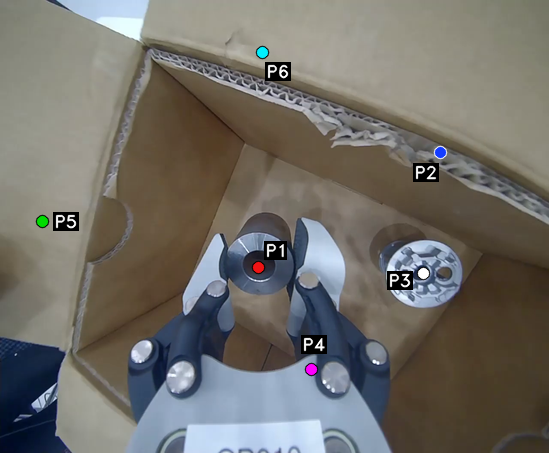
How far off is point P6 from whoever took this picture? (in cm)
8.4
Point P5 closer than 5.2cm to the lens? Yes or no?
No.
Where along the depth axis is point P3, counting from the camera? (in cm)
17.1
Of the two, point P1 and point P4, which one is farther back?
point P1
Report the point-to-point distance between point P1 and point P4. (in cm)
5.9
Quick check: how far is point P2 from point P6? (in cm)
8.3
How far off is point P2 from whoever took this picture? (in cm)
7.7
